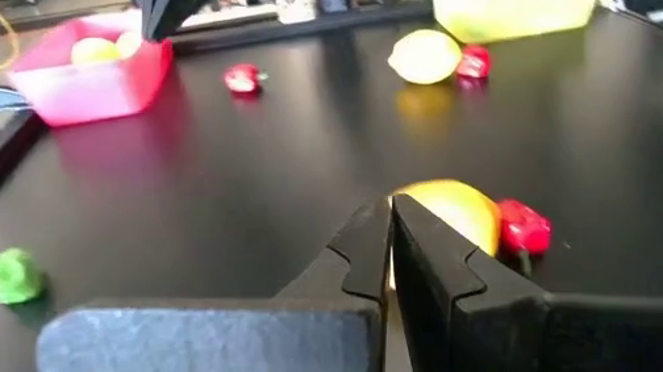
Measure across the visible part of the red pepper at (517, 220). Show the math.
Real size: about 3.7 cm
Edges: (503, 201), (541, 253)
Size in pixels = sqrt((541 - 503)^2 + (253 - 201)^2) = 64 px
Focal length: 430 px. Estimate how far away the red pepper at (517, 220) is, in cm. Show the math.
Distance = focal length * real size / size in pixels = 430 * 3.7 / 64 = 24.9 cm
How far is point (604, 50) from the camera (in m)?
0.47
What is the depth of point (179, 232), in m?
0.31
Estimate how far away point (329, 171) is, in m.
0.35
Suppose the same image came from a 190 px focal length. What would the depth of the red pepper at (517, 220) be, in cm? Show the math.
Distance = focal length * real size / size in pixels = 190 * 3.7 / 64 = 11.0 cm
